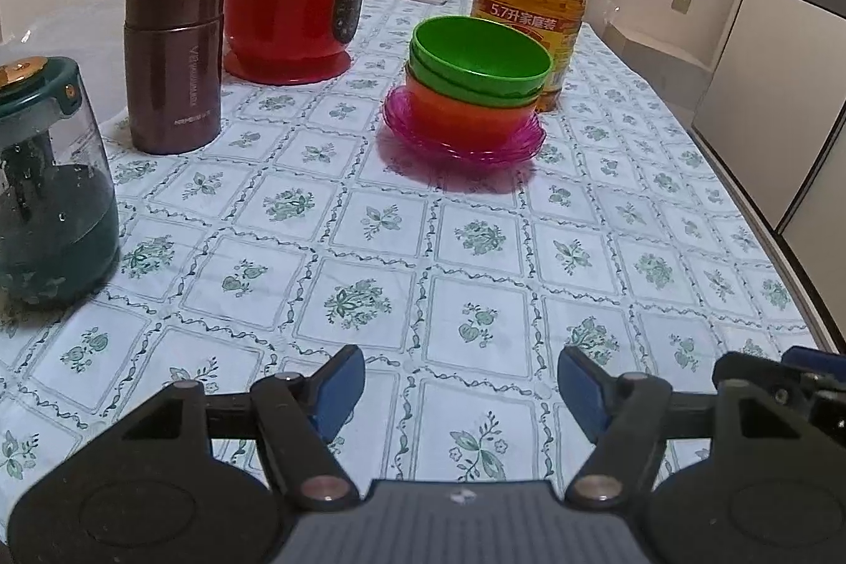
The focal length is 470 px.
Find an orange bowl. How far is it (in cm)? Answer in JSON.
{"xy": [465, 126], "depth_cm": 44.2}
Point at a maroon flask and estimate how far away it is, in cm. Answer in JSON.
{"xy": [174, 8], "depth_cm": 33.6}
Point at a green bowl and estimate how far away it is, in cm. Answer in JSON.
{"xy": [482, 56], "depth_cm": 51.0}
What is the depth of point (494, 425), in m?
0.263
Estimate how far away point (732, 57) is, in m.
1.731
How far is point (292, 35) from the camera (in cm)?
55.5
